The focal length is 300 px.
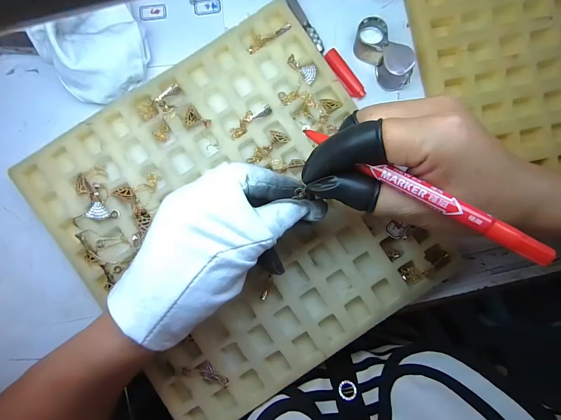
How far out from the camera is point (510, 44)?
0.239 metres

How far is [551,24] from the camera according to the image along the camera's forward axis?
0.239 metres

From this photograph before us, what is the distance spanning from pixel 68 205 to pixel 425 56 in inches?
12.23

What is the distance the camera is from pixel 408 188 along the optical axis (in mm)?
145

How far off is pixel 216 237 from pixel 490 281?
0.232 m

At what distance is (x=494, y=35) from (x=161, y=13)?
0.909 feet

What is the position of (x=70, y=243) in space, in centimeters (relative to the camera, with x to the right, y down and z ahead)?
(-16.4, 2.7, 23.5)

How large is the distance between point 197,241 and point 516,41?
290mm

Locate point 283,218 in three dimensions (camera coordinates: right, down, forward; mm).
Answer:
(2, 6, 175)

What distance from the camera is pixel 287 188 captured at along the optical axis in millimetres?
174

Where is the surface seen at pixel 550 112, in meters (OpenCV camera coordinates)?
(0.214, -0.077, 0.234)

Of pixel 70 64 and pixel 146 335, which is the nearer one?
pixel 146 335

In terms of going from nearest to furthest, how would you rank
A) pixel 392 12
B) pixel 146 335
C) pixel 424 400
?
pixel 146 335, pixel 424 400, pixel 392 12

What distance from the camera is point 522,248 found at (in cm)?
12.0

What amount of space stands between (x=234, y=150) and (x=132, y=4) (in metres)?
0.157

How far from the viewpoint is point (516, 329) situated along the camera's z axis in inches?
33.75

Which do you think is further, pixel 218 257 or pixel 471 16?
pixel 471 16

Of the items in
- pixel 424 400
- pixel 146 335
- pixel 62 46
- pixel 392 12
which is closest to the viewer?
pixel 146 335

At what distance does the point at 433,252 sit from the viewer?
0.226 metres

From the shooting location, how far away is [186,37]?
0.270 m

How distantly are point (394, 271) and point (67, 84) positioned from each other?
0.980 ft

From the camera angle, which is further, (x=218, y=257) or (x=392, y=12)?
(x=392, y=12)

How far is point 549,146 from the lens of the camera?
23.1 centimetres
